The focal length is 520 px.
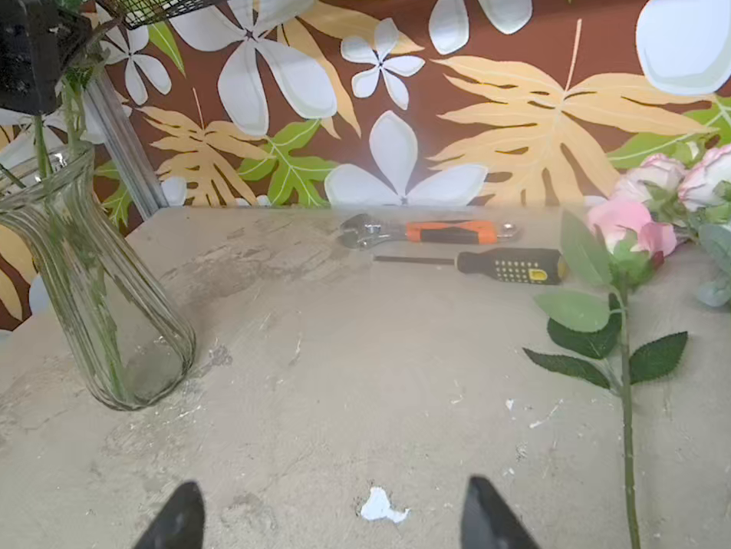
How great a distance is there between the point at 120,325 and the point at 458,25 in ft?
1.367

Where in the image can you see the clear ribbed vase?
(107, 297)

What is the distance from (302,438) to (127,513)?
0.140 meters

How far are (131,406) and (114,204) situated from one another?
468 mm

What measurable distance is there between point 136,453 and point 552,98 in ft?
1.607

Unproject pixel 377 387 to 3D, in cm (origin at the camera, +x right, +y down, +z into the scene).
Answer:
(0.7, 8.1, 42.5)

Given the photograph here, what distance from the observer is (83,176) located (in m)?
0.391

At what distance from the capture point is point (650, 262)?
406 millimetres

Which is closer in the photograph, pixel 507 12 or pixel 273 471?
pixel 273 471

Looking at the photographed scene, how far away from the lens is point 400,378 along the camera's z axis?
42.5cm

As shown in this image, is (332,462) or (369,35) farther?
(369,35)

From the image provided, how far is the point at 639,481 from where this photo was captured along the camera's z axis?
12.74 inches

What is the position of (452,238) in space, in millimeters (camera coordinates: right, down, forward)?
(87, -37, 534)

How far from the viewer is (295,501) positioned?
0.367 metres

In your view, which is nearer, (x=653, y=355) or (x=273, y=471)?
(x=653, y=355)

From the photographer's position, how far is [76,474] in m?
0.439

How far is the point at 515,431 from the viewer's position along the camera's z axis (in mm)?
366

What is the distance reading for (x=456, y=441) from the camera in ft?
1.219
